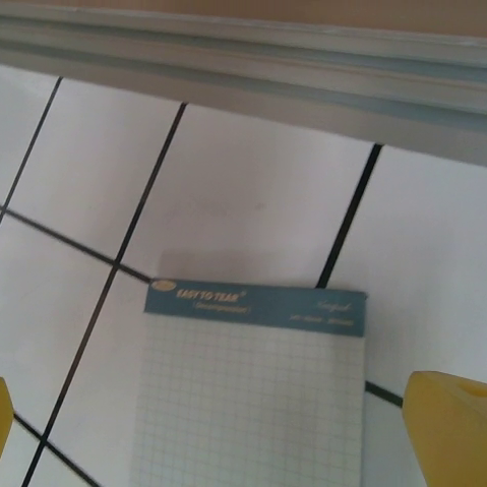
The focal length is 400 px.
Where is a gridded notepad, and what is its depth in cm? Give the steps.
Location: (252, 380)
Edge pixels: (142, 383), (362, 391)
Size in the image = sqrt((362 - 142)^2 + (391 - 383)^2) = 220 px
Real size ≈ 9.7 cm
Distance from the camera = focal length * real size / size in the image = 400 * 9.7 / 220 = 17.6 cm
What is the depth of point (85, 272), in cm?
21.9
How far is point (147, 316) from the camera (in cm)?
19.0
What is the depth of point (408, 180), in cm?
15.8
